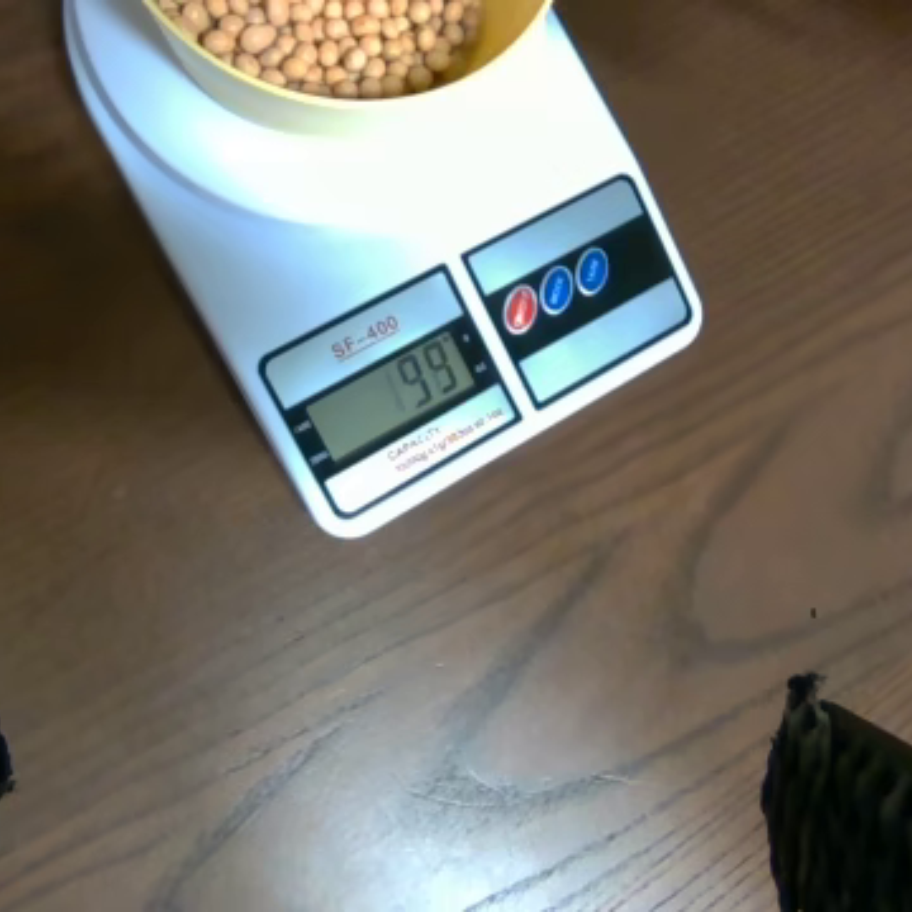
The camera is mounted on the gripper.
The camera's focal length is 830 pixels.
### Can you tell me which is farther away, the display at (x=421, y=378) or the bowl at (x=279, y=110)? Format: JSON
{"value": "display"}

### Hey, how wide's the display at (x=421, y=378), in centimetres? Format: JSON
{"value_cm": 1.9}

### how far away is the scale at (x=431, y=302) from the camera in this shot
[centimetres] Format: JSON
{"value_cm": 25.4}

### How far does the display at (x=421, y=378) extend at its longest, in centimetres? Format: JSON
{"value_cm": 5.0}

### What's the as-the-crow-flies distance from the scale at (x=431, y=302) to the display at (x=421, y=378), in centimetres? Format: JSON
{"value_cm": 2.4}

